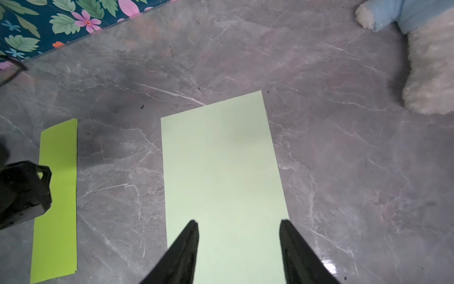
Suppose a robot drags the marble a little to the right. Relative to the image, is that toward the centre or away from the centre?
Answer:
Away from the centre.
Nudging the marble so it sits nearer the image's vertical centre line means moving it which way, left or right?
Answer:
Left.
